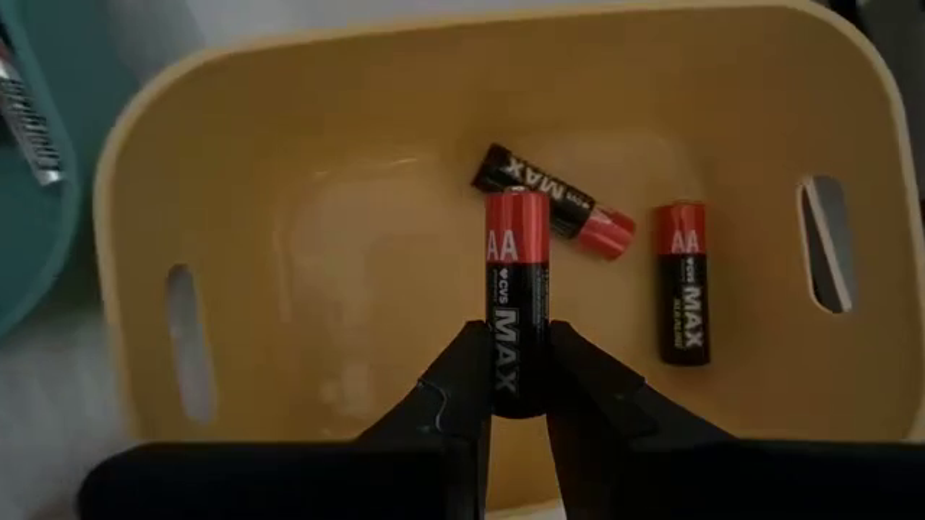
The battery at 518,207 width? Reply in plain English.
Answer: Roughly 1.2cm.
What's the end-to-end length of the battery at 518,207? Reply in plain English.
Answer: I make the battery at 518,207 about 4.5cm.
need distance the battery at 518,207 to the yellow bin at 297,146
Reply in plain English.
Answer: Estimated: 6.9cm.
How far is the battery at 518,207 from where the picture was taken? Reply in plain English.
Answer: It's about 9.5cm away.
Let me know the depth of the yellow bin at 297,146. Reply in plain English.
Answer: Close to 12.9cm.
